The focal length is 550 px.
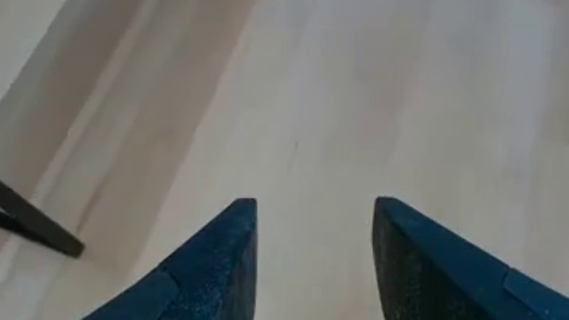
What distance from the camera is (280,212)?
384 mm

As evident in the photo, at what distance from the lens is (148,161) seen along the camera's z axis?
1.318ft

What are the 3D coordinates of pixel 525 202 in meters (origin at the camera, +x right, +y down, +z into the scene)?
(0.164, 0.028, 0.382)

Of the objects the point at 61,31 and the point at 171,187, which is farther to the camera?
the point at 171,187

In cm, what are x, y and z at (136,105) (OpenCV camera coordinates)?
(-11.6, -4.2, 42.0)

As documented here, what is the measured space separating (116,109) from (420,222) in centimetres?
36.3

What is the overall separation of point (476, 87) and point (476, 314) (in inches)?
14.94

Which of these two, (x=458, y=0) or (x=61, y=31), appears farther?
(x=458, y=0)

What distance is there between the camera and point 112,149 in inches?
15.99

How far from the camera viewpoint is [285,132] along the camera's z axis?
1.337 ft

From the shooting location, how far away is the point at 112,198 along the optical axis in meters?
0.391

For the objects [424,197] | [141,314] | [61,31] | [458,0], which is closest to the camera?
[141,314]

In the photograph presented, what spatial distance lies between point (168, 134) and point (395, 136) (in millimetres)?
168

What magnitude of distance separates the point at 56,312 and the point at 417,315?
0.332 meters

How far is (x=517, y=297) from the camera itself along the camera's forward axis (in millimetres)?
69

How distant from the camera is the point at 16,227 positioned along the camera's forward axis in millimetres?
382

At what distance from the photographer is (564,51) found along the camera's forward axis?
429mm

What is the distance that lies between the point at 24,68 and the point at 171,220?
0.159 meters

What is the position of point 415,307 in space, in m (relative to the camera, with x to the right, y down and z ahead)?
(0.020, 0.022, 0.085)

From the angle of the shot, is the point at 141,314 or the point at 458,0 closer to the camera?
the point at 141,314

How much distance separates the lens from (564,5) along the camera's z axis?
0.446m

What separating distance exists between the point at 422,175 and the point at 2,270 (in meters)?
0.298

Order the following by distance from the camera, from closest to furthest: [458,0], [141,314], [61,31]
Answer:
[141,314] → [61,31] → [458,0]
